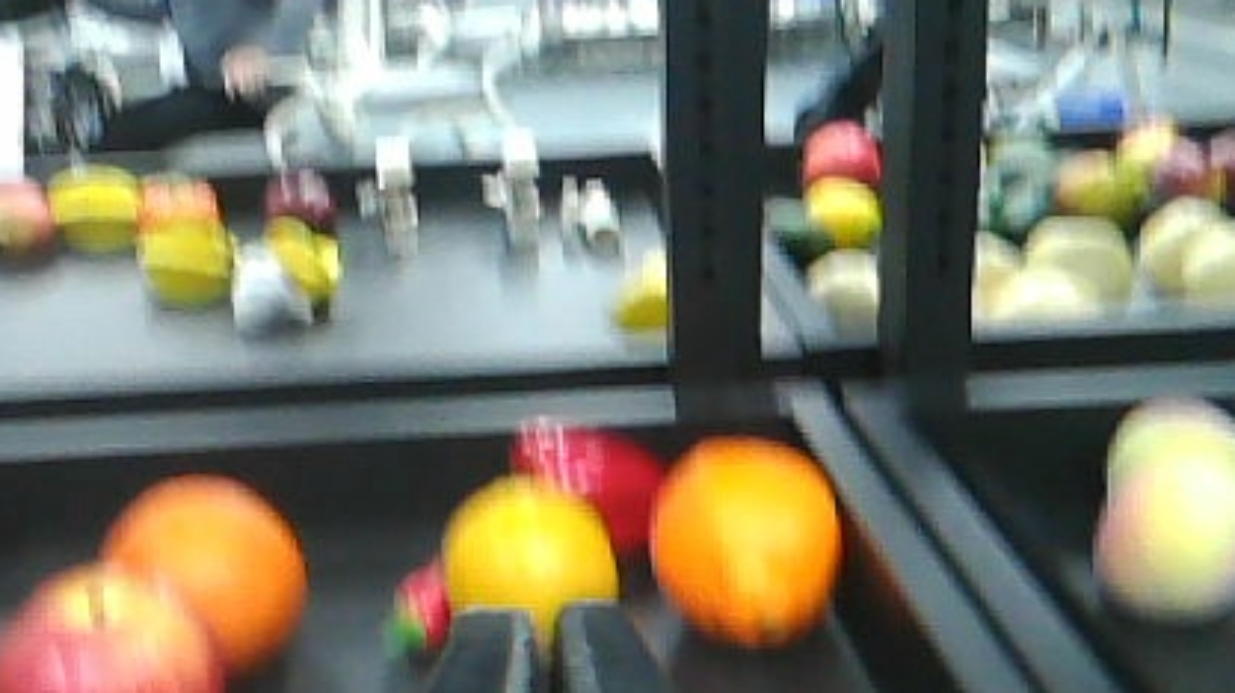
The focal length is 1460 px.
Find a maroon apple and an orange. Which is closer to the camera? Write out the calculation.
Maroon apple: pixel (108, 670), depth ≈ 59.5 cm
Orange: pixel (747, 522), depth ≈ 71.0 cm
Compare the depths: 59.5 < 71.0
Answer: maroon apple
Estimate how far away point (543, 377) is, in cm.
94.3
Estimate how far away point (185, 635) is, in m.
0.63
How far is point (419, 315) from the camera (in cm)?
119.3
